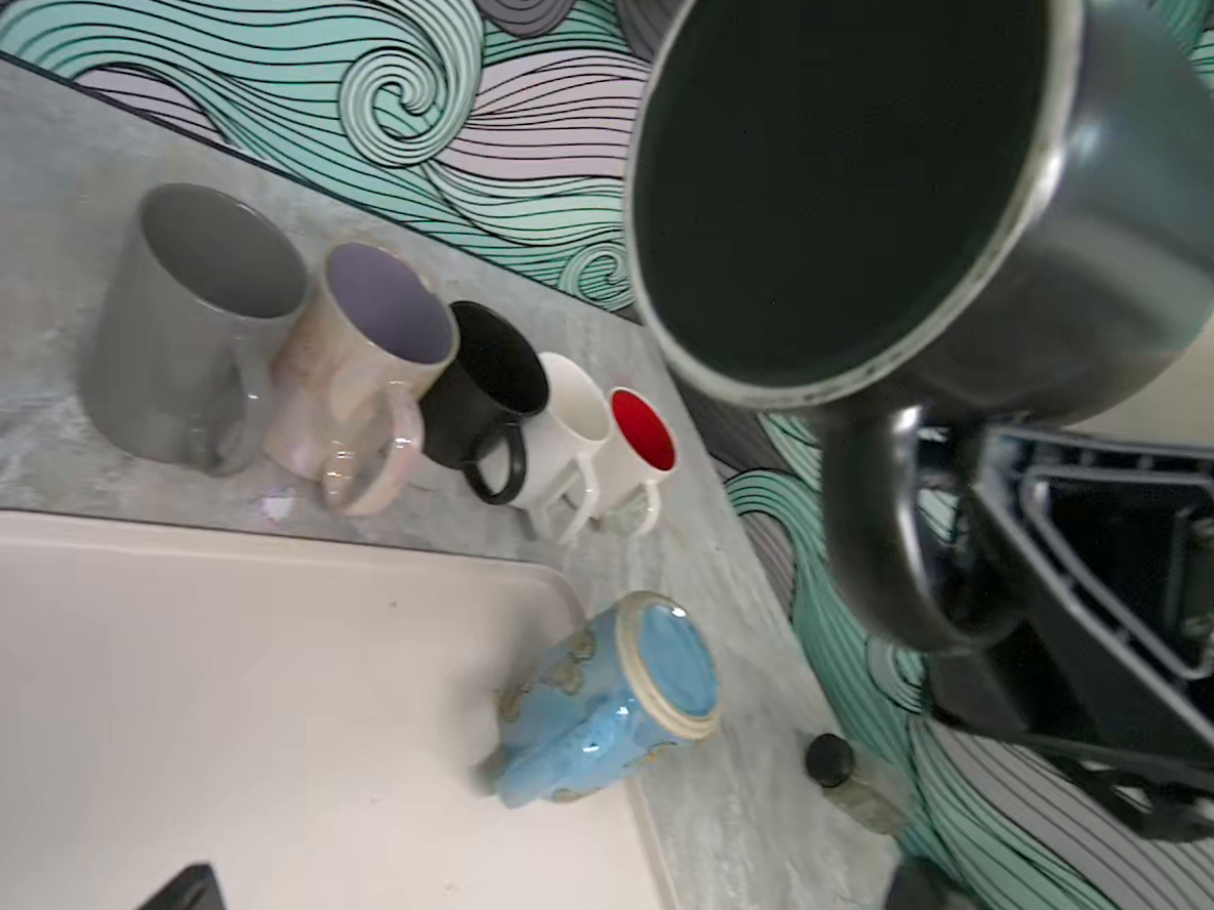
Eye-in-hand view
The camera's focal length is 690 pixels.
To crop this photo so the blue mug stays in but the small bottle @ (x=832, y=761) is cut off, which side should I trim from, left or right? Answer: right
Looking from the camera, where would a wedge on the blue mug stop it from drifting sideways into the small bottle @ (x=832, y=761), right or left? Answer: right
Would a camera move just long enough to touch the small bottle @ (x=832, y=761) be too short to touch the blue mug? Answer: no
